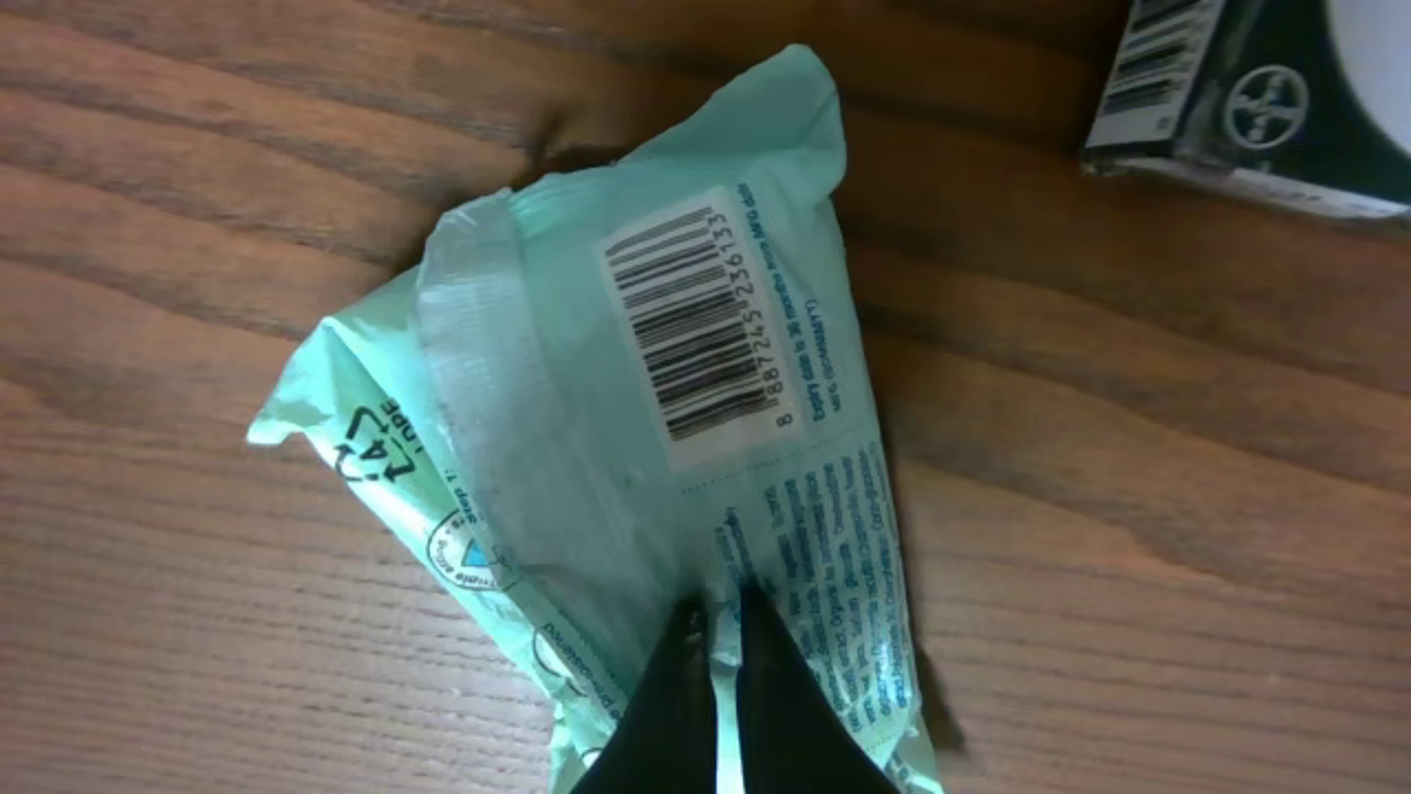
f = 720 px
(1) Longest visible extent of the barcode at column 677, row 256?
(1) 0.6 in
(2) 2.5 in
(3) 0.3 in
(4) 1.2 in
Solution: 4
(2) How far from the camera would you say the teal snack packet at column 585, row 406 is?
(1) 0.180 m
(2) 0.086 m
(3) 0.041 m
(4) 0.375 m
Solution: 2
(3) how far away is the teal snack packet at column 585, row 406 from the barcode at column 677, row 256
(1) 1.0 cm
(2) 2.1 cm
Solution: 2
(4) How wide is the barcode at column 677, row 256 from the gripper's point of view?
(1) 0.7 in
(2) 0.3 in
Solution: 1
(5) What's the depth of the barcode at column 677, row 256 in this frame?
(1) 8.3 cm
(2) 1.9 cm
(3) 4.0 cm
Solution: 1
